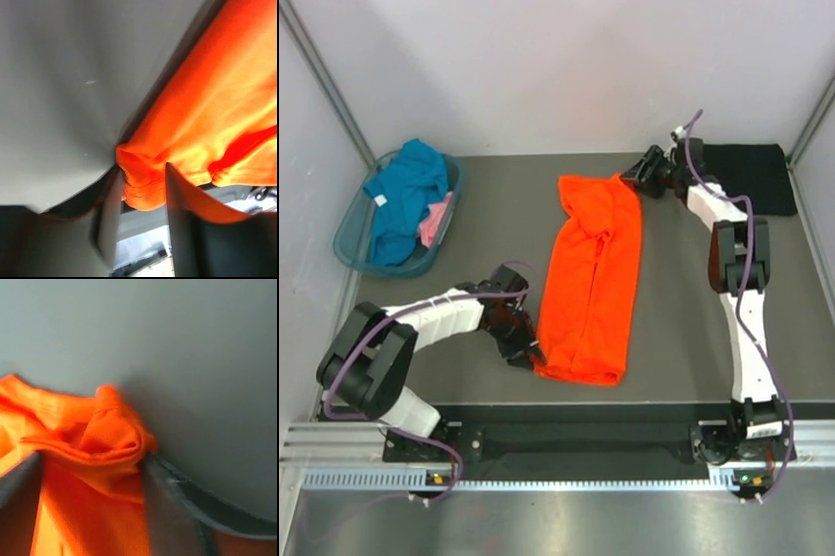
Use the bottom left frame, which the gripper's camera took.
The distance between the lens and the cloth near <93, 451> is 15 cm.
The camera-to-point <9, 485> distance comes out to 10 cm.
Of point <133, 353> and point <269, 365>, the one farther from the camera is point <133, 353>.
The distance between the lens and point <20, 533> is 10 cm.
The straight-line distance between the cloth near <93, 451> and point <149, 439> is 3 cm.
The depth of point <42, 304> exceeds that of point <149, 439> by 6 cm.
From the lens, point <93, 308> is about 17 cm away.
